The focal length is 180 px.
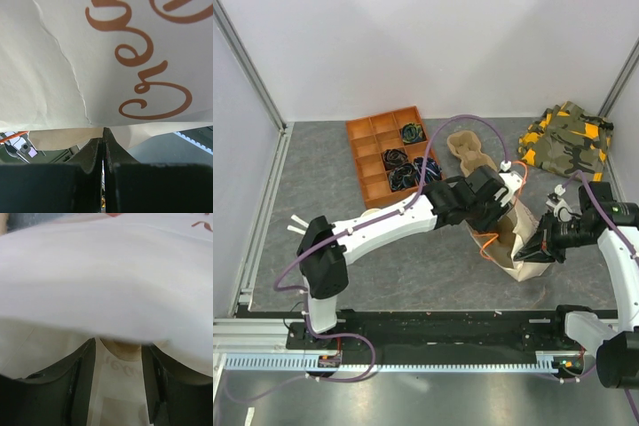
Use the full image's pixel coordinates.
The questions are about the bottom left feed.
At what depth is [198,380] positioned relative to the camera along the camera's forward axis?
2.48 inches

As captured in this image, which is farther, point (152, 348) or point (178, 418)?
point (152, 348)

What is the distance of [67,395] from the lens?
75 mm

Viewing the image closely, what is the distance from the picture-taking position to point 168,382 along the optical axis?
0.069m

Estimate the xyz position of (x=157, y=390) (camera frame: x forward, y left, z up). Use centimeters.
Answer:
(8.7, -2.5, -3.6)

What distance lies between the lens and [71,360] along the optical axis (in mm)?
98

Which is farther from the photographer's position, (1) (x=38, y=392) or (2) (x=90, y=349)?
(2) (x=90, y=349)

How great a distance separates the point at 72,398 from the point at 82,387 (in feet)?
0.060

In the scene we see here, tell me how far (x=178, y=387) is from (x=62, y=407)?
44 mm

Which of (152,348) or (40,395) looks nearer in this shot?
(40,395)

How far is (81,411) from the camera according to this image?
0.319ft

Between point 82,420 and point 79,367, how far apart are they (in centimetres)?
3.3

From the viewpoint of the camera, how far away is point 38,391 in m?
0.050

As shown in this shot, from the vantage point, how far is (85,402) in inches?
4.30

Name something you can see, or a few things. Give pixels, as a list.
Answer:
- bag (117, 279)

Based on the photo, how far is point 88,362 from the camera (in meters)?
0.116

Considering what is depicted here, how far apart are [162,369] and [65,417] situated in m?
0.048

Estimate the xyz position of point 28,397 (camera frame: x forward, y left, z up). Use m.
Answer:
(0.050, 0.021, -0.022)
